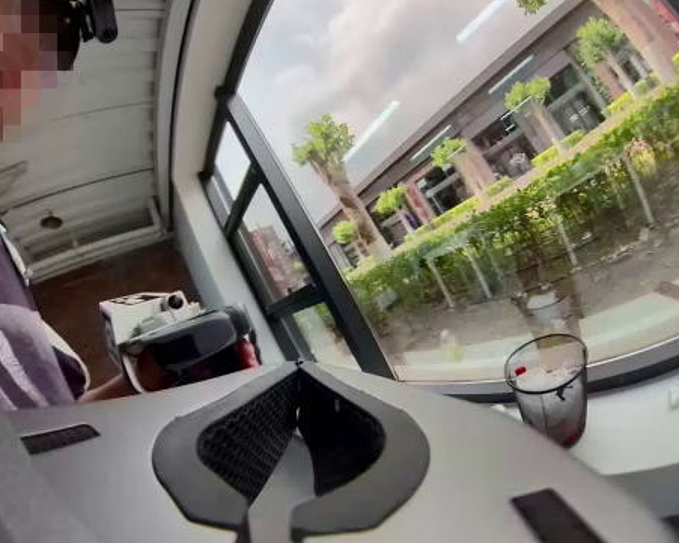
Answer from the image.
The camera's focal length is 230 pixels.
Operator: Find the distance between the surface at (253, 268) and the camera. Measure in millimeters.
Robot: about 1458 mm
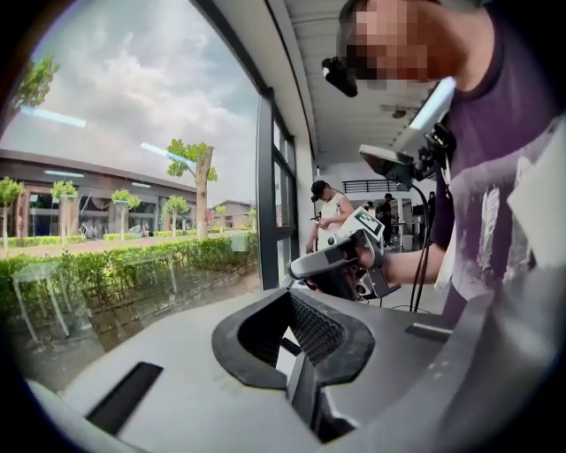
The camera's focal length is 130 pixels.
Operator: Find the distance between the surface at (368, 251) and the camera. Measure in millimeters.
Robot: about 177 mm
